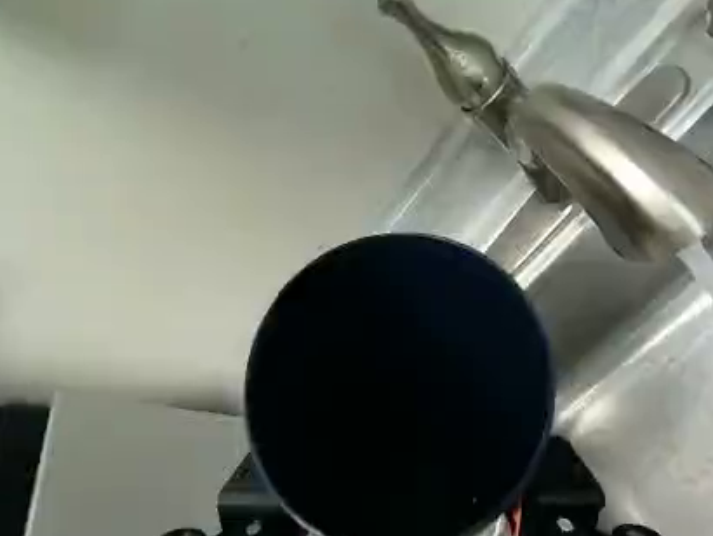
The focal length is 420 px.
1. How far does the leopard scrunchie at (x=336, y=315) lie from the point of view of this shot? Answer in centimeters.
There isn't a leopard scrunchie in this view.
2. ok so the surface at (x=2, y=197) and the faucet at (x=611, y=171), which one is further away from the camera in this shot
The surface at (x=2, y=197)
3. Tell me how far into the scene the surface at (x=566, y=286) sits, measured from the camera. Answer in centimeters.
Roughly 43.9 cm
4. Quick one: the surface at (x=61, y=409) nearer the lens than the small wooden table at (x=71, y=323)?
I don't see a small wooden table.
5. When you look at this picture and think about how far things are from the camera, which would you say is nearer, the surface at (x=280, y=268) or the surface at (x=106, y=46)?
The surface at (x=106, y=46)
